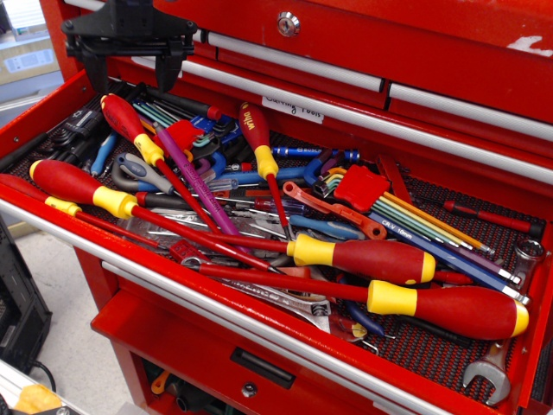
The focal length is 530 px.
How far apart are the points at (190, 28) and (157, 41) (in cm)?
3.1
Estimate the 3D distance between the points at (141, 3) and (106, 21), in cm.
5.3
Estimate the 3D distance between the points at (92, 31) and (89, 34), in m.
0.004
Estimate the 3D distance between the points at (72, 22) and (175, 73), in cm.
8.9
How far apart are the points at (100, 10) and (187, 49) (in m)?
0.073
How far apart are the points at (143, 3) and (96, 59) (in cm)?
7.0
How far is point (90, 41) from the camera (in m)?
0.410
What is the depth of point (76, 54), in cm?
41.9
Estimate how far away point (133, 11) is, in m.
0.387
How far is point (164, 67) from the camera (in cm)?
44.0
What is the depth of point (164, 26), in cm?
42.2
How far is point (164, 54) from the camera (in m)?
0.434
